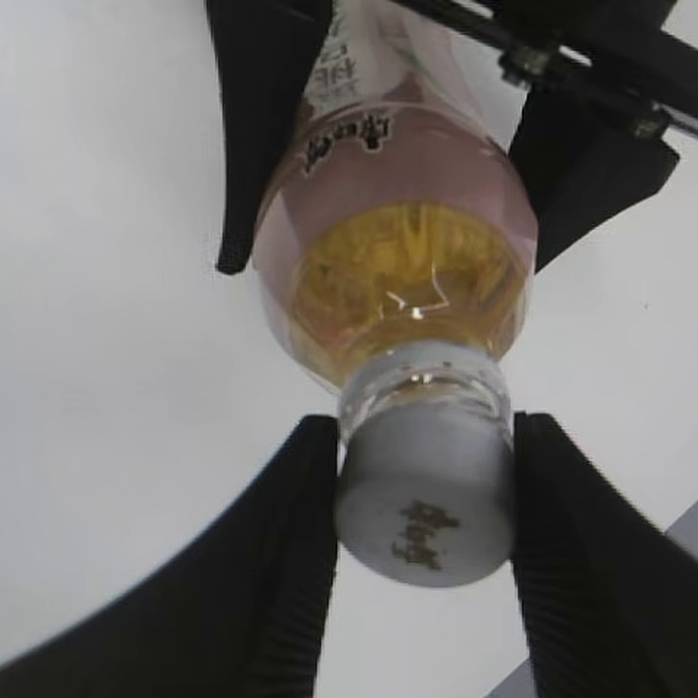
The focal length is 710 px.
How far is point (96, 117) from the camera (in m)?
0.27
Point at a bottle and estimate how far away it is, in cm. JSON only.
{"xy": [394, 255], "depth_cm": 13.1}
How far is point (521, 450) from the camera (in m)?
0.11
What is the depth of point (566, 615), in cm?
8.3
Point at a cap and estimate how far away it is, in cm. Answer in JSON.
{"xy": [423, 509], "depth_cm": 10.6}
